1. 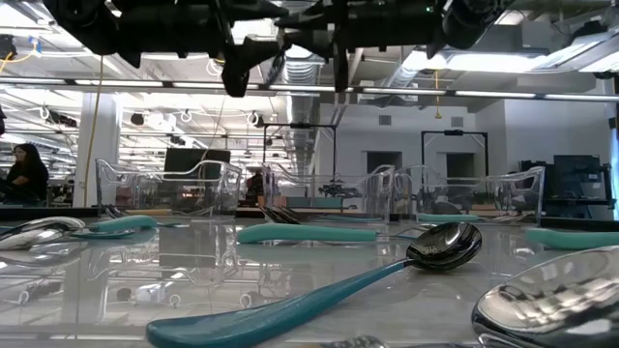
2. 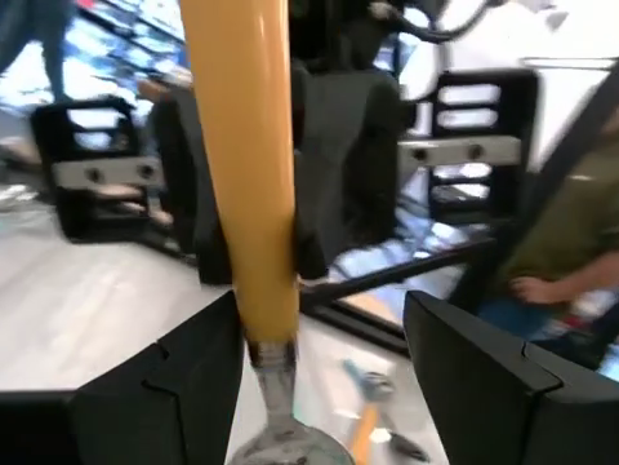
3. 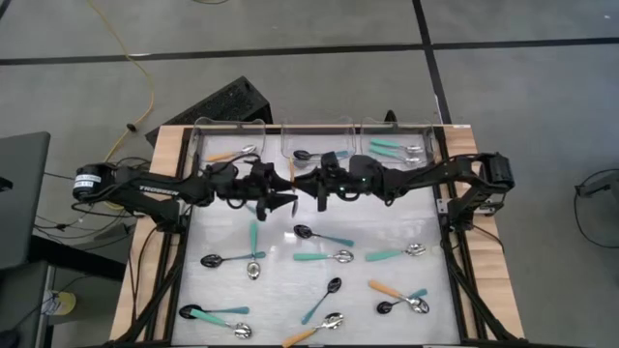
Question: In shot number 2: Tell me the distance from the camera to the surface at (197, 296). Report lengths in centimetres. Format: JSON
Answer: {"value_cm": 55.5}

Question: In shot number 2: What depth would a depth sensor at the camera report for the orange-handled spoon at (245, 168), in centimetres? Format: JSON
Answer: {"value_cm": 7.6}

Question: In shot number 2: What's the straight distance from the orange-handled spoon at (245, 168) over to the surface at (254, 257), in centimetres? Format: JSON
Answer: {"value_cm": 2.0}

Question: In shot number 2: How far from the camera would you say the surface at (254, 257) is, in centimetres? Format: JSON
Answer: {"value_cm": 8.7}

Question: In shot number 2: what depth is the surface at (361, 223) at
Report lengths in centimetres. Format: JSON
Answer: {"value_cm": 15.0}

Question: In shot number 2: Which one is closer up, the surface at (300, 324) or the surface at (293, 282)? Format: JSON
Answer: {"value": "surface at (293, 282)"}

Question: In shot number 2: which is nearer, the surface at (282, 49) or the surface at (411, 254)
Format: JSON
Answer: {"value": "surface at (282, 49)"}

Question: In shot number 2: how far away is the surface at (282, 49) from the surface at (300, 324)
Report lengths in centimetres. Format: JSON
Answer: {"value_cm": 57.8}

